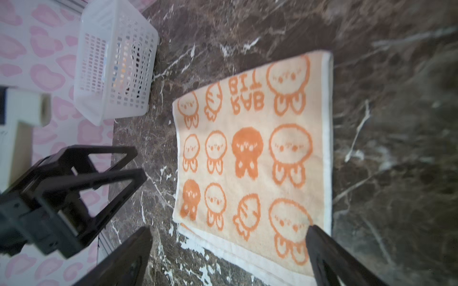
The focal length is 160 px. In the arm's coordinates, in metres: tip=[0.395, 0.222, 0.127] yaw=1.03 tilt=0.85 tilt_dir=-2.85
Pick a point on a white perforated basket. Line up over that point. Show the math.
White perforated basket: pixel (113, 74)
Going straight down, the gripper lands at: (289, 196)
Gap right in the image ≈ -0.302 m
Gap up in the image ≈ 0.190 m
Image right, in the arm's axes = (cos(yaw), sin(yaw)) = (cos(1.03), sin(1.03)) = (0.515, 0.857)
Image up, in the arm's axes = (-sin(yaw), cos(yaw)) = (-0.857, 0.515)
Move = gap right × image right + gap up × image up = -0.302 × (0.515, 0.857) + 0.190 × (-0.857, 0.515) = (-0.318, -0.161) m
New position = tip + move = (0.395, 0.222) + (-0.318, -0.161) = (0.077, 0.061) m
Length of the move = √((-0.318)² + (-0.161)²) = 0.356 m
Lined up already (within 0.02 m)? 0.356 ≥ 0.02, so no
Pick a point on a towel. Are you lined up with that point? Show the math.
Towel: pixel (255, 153)
Going straight down, the gripper lands at: (289, 196)
Gap right in the image ≈ -0.043 m
Gap up in the image ≈ 0.046 m
Image right, in the arm's axes = (cos(yaw), sin(yaw)) = (cos(1.03), sin(1.03)) = (0.515, 0.857)
Image up, in the arm's axes = (-sin(yaw), cos(yaw)) = (-0.857, 0.515)
Move = gap right × image right + gap up × image up = -0.043 × (0.515, 0.857) + 0.046 × (-0.857, 0.515) = (-0.062, -0.013) m
New position = tip + move = (0.395, 0.222) + (-0.062, -0.013) = (0.333, 0.209) m
Length of the move = √((-0.062)² + (-0.013)²) = 0.063 m
Lined up (within 0.02 m)? 0.063 ≥ 0.02, so no
